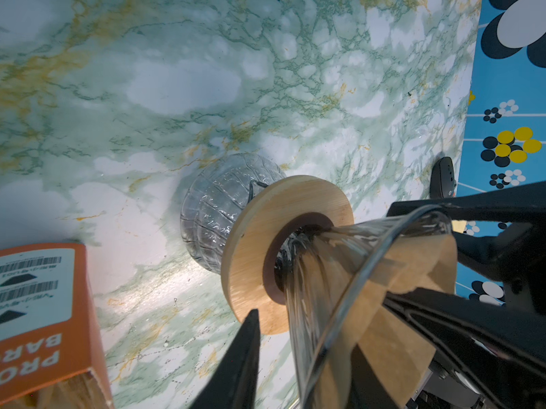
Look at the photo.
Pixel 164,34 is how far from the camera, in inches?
around 6.5 inches
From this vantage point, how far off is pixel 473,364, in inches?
around 3.7 inches
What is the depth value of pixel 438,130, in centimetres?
around 40.6 centimetres
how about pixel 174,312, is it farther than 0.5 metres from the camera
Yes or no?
no
